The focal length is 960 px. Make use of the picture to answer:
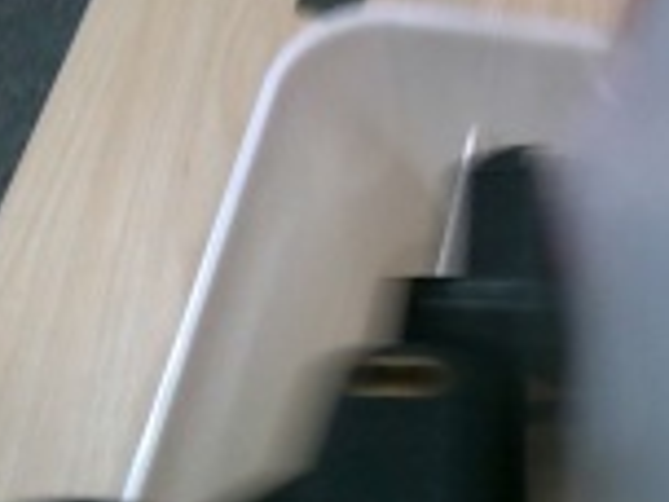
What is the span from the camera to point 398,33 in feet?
0.686

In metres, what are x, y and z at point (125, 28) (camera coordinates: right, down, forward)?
(-0.070, -0.077, 0.336)

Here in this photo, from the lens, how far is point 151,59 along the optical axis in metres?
0.329

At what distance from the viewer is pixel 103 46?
0.334 m

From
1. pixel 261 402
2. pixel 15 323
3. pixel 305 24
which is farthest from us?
pixel 305 24

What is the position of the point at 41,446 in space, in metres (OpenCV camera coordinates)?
(-0.076, 0.051, 0.276)

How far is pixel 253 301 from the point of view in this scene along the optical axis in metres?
0.202

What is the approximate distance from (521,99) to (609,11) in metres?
0.110

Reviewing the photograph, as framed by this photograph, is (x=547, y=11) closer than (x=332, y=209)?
No

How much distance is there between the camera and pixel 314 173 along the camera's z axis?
0.225m

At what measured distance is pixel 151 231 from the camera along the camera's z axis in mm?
300

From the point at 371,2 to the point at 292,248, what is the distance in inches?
5.48

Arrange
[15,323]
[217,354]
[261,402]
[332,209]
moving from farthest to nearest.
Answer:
[15,323], [332,209], [261,402], [217,354]

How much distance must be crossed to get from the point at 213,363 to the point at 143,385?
0.098 m

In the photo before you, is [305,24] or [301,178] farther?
[305,24]

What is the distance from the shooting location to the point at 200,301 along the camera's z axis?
181mm

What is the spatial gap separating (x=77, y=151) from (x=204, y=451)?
155mm

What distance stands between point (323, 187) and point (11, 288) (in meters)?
0.114

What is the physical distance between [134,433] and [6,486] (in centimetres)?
3.3

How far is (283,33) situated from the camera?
12.90 inches

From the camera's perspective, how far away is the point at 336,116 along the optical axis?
0.225 meters

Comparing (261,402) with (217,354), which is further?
(261,402)

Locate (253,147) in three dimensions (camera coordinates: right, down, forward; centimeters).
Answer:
(-1.6, -2.1, 19.6)
